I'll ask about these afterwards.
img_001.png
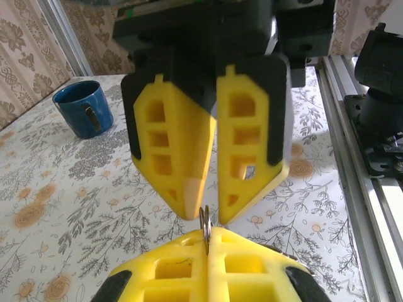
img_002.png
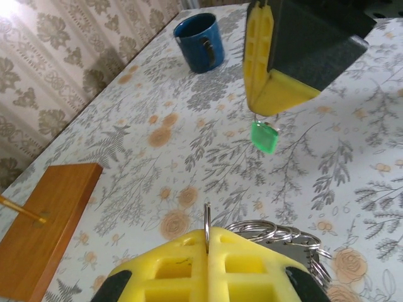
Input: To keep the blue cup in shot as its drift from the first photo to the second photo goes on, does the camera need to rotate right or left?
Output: right
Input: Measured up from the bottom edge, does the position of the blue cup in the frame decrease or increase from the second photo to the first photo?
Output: decrease
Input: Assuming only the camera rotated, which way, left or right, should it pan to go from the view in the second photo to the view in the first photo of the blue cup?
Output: right
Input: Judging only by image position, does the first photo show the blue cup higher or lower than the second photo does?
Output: lower
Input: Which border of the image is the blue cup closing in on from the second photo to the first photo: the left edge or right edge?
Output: left edge
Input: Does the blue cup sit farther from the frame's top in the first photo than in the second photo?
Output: yes
